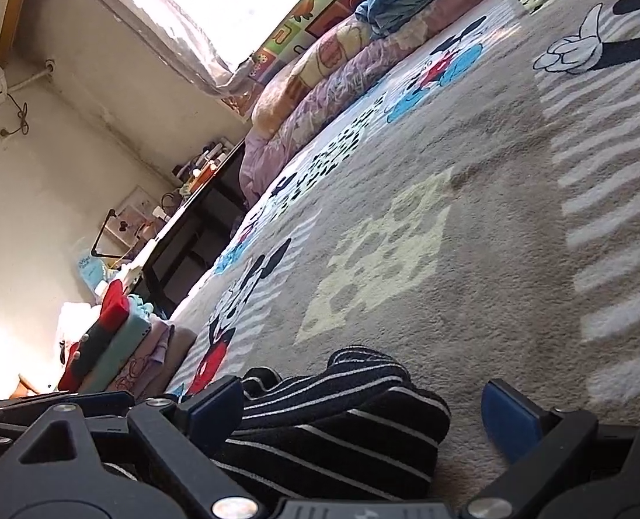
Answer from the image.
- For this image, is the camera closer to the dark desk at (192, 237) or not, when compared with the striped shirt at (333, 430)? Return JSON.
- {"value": false}
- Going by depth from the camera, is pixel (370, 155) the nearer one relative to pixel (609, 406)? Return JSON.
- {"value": false}
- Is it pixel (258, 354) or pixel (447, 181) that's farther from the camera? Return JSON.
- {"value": "pixel (258, 354)"}
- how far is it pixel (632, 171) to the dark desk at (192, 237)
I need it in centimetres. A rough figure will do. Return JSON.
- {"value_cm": 238}
